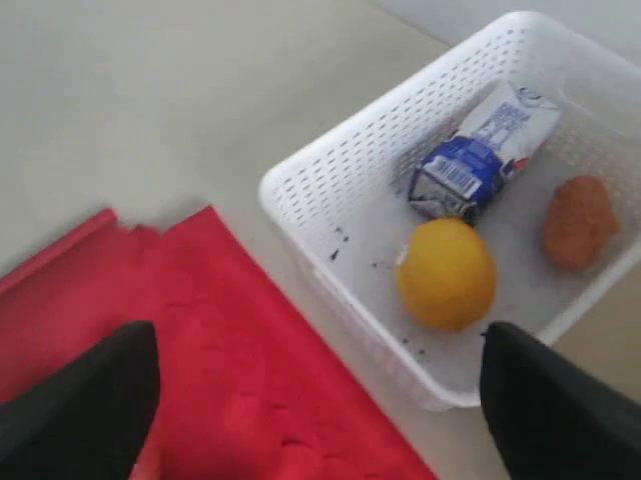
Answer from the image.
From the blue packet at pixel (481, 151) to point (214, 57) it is 9.9 inches.
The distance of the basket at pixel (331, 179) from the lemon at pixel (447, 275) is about 3.3 inches.
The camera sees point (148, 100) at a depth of 16.0 inches.
